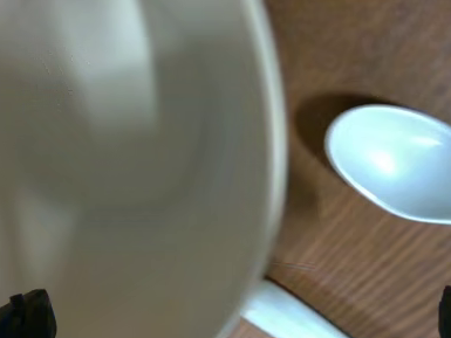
What vertical offset, in the gripper frame, lies between the spoon seen at (416, 173) and the gripper's approach axis? Use meters. Just the number. Use signs: + is up. -> 0.019
How far does the camera sit from the spoon seen at (416, 173)? Use meters. Just the number. -> 0.123
am i left of the spoon seen at (416, 173)
Return a boolean. -> True
